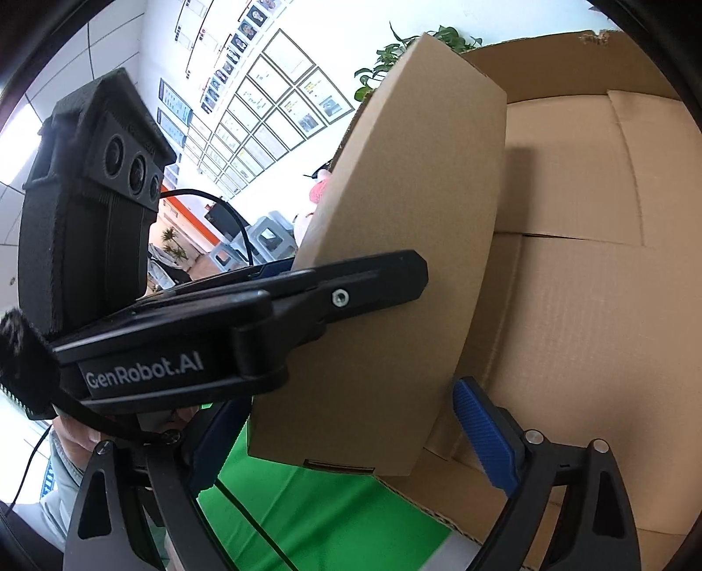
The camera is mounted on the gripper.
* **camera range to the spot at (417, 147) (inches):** 4
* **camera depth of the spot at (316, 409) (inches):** 4
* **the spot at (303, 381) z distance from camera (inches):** 4
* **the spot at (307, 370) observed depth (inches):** 4
